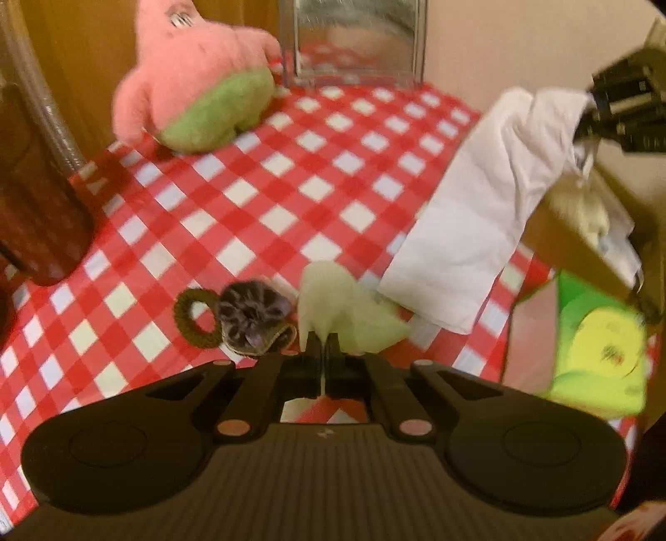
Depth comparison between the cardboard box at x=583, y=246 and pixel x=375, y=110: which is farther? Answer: Pixel x=375, y=110.
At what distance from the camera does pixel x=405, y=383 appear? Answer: 8.2 centimeters.
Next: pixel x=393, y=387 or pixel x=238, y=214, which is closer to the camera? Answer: Pixel x=393, y=387.
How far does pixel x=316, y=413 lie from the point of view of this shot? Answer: 21.3 centimeters.
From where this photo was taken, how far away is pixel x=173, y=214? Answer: 28.3 centimeters.
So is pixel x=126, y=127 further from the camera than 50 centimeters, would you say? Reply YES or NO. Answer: NO.
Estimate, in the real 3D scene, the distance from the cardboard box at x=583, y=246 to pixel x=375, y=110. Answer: 30.9 centimeters.
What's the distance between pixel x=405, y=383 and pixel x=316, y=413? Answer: 15.5 centimeters.
